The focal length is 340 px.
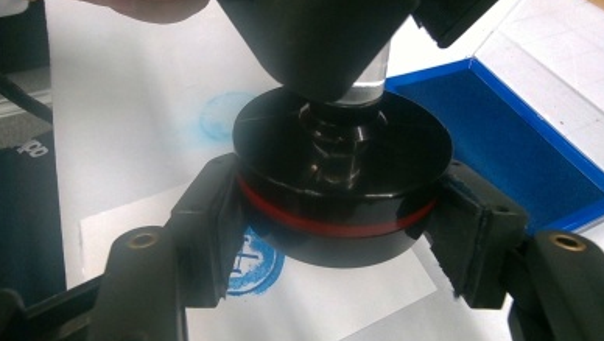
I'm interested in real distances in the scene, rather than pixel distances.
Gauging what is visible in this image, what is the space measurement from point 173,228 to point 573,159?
0.23m

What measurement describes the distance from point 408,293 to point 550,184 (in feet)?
0.34

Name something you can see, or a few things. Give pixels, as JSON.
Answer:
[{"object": "red ring", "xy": [326, 228]}]

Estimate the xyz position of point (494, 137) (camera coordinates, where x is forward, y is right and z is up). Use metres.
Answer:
(0.203, 0.117, 0.020)

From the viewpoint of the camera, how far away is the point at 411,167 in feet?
0.25

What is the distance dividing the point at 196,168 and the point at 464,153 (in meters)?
0.15

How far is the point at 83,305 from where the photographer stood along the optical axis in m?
0.06

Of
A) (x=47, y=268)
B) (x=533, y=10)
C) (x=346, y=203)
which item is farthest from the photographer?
(x=533, y=10)

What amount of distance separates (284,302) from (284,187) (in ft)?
0.33

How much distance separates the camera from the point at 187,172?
0.630 ft

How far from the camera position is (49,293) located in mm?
158

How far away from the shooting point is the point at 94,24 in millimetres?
267

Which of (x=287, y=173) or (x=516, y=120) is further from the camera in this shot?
(x=516, y=120)

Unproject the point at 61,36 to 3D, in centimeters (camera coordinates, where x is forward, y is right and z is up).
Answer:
(25.5, -18.2, 10.1)

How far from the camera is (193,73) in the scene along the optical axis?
24.1cm

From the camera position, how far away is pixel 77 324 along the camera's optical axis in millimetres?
61

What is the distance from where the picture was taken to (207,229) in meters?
0.07

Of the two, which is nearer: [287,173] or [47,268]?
[287,173]
